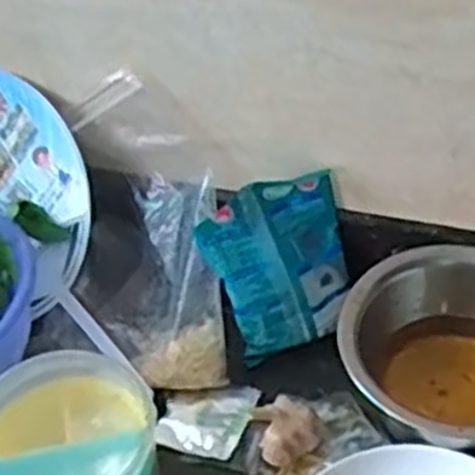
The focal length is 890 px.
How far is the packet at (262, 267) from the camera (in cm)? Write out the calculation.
Edges: (252, 183), (314, 340)
Physical size ≈ 14.1 cm
Apparent size = √((314 - 252)² + (340 - 183)²) = 169 px
Distance from the camera = focal length × physical size / apparent size = 890 × 14.1 / 169 = 74.3 cm
